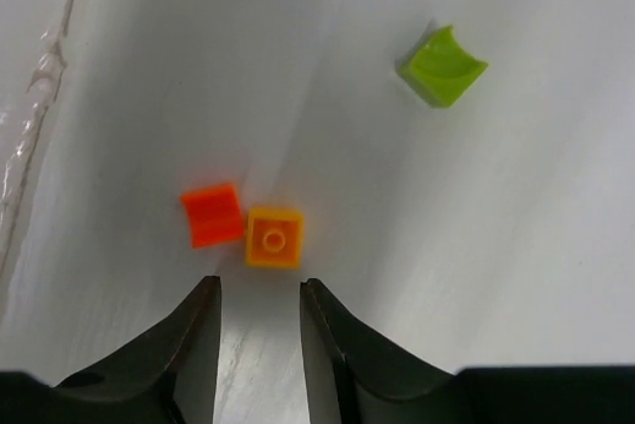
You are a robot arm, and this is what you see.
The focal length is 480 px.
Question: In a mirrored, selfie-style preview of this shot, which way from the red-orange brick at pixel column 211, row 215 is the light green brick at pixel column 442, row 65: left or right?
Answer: left

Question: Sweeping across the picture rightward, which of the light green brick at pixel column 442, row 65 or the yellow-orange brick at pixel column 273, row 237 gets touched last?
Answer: the light green brick

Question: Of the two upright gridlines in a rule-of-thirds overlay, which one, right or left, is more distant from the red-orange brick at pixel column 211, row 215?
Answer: right

